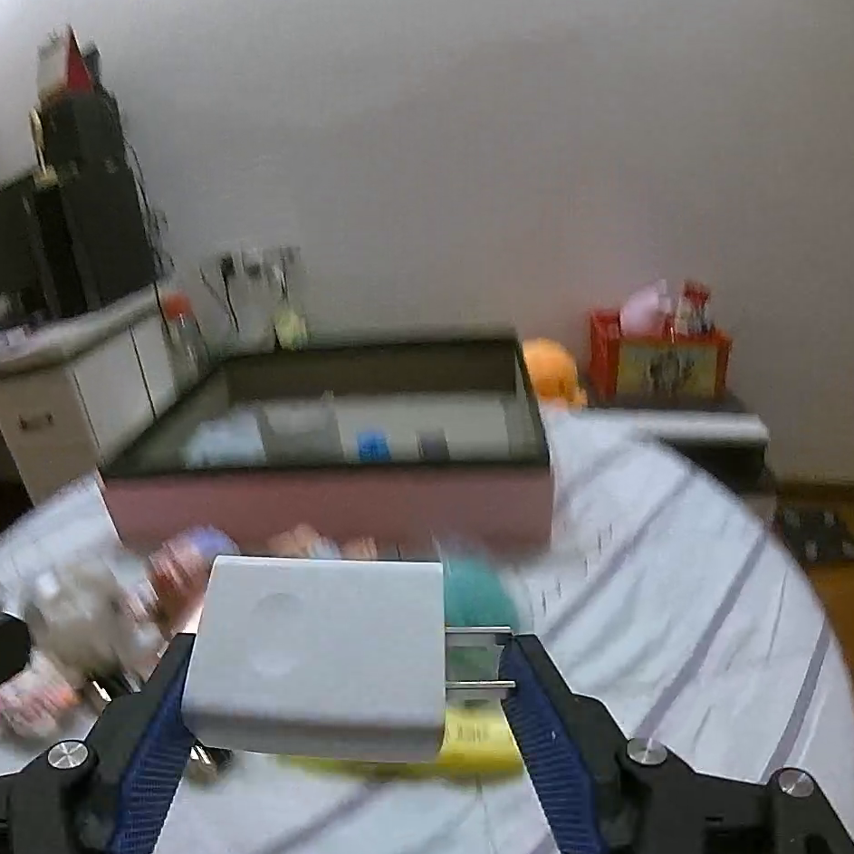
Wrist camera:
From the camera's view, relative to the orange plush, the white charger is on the left.
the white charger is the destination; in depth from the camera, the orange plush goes closer
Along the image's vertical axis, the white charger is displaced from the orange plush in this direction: down.
